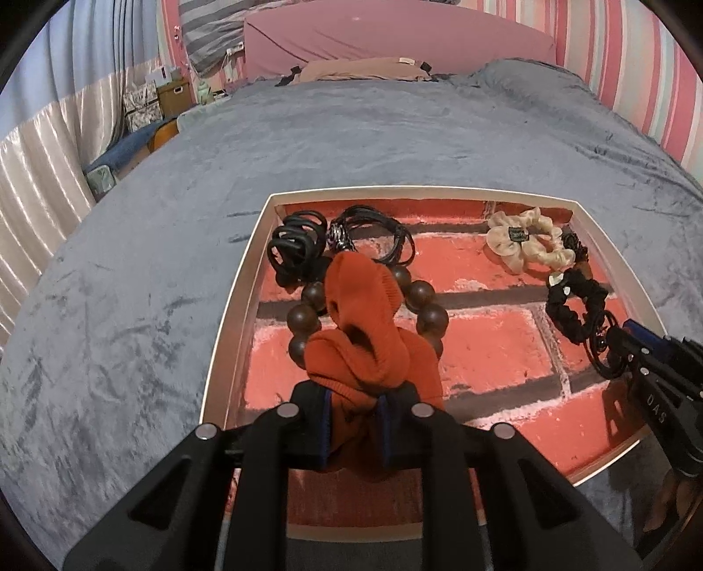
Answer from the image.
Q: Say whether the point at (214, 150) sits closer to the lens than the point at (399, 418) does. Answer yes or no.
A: no
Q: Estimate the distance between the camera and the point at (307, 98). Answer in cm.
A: 67.6
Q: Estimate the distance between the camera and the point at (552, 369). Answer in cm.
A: 13.8
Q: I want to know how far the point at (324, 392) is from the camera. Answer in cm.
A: 8.5
